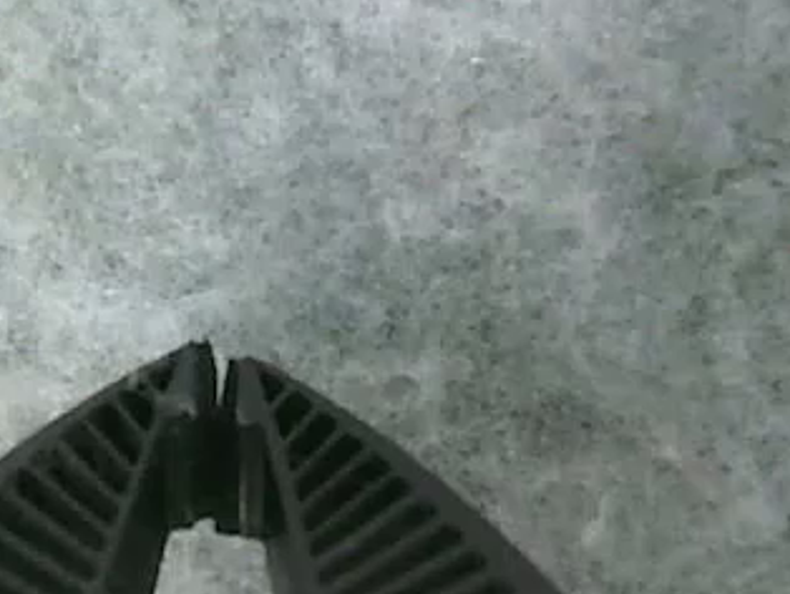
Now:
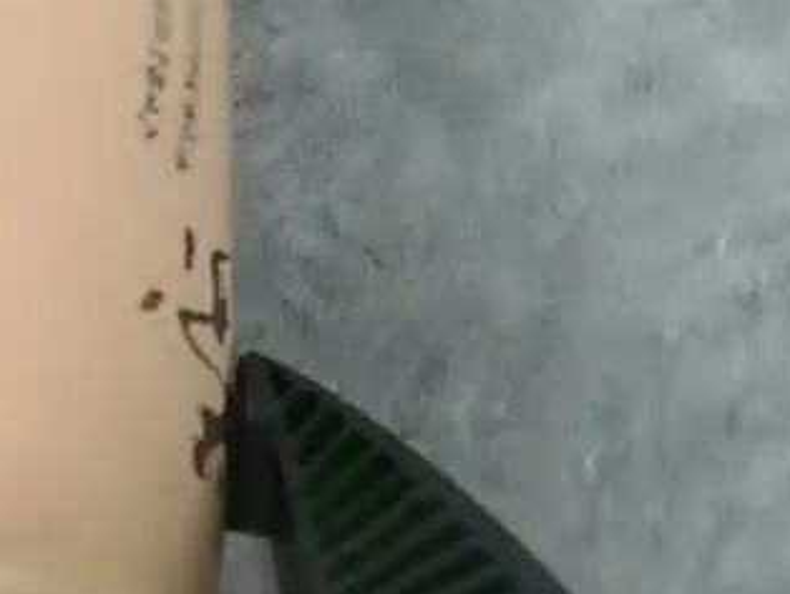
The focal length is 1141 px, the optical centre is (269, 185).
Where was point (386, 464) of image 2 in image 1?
on the gripper
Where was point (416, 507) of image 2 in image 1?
on the gripper
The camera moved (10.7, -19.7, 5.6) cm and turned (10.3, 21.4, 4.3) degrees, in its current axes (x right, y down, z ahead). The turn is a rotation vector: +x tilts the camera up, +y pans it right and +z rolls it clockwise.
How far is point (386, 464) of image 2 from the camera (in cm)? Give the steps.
Match in image 1: it moves with the camera, so can't triangulate
Depth ≈ 10.7 cm
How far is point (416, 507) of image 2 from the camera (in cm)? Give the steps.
Match in image 1: it moves with the camera, so can't triangulate
Depth ≈ 10.1 cm
